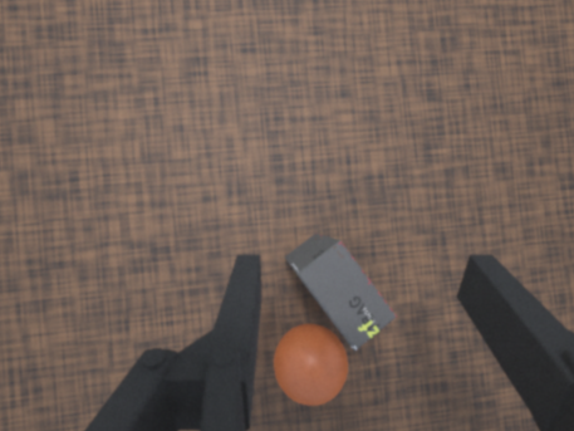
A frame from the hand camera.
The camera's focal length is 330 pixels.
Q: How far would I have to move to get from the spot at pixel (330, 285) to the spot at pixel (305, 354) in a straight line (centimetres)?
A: 4.7 cm
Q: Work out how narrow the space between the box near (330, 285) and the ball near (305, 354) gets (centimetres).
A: 0.5 cm
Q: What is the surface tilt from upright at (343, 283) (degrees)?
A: 90 deg
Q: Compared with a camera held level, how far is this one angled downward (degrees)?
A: 84 deg
